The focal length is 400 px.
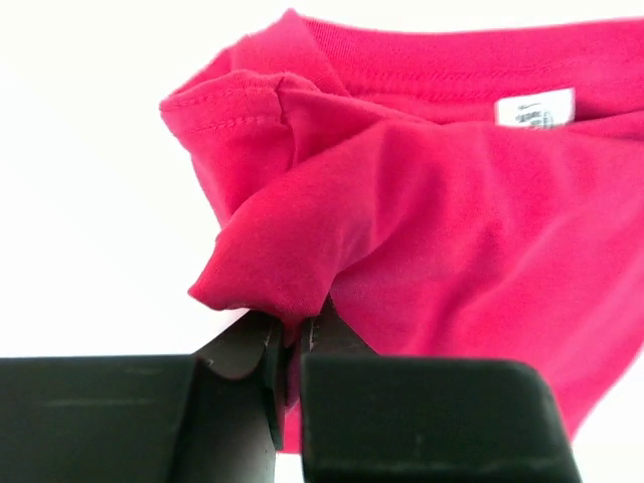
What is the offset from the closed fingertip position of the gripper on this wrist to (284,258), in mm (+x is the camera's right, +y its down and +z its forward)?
(-2, -14, -49)

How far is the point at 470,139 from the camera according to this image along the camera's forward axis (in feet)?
0.476

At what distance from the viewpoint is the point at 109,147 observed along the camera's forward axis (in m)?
0.181

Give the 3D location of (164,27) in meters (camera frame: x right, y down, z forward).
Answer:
(-0.060, -0.087, 0.156)

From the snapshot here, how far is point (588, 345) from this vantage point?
0.197 meters

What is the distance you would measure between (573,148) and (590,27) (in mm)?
44

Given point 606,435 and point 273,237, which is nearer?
point 273,237

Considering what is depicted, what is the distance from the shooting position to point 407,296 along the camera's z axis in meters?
0.161

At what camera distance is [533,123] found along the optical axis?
15.8 cm

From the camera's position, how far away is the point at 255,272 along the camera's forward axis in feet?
0.319

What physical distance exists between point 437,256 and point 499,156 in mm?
44

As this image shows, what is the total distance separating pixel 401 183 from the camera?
5.50 inches

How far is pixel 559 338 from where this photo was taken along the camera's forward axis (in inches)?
7.23

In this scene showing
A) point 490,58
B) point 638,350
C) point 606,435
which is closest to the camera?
point 490,58

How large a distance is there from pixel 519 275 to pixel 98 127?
19.8cm

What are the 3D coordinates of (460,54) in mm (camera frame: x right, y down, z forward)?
(56, -73, 150)

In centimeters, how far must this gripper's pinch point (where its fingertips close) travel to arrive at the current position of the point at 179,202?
8.3

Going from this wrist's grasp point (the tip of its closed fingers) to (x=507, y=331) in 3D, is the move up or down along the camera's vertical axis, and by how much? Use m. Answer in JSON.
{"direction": "down", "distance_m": 0.022}

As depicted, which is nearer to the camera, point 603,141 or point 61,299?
point 603,141

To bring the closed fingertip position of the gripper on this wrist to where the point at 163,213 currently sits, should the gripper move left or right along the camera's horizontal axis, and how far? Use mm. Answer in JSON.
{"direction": "left", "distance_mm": 70}

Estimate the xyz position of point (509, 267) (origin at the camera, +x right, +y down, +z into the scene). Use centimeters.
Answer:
(8.3, 0.9, 16.7)

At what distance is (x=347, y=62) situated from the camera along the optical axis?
14.8 cm

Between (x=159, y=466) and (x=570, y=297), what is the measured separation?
0.643 ft

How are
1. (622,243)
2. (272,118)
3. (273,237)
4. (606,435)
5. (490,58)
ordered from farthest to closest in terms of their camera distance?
(606,435) → (622,243) → (490,58) → (272,118) → (273,237)

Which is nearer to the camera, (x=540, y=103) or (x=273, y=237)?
(x=273, y=237)

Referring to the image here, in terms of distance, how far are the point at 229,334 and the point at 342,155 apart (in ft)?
0.217

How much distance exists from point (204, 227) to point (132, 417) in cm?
17.4
